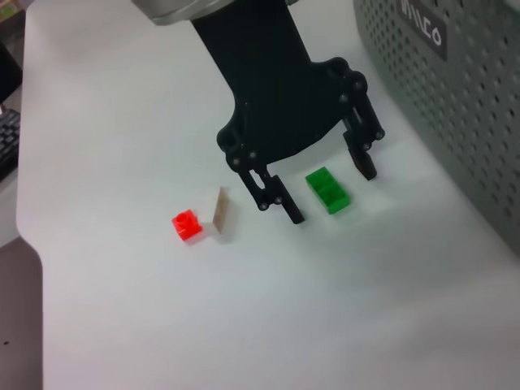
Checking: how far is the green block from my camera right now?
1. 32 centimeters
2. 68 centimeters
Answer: 1
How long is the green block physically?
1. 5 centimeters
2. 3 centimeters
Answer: 2
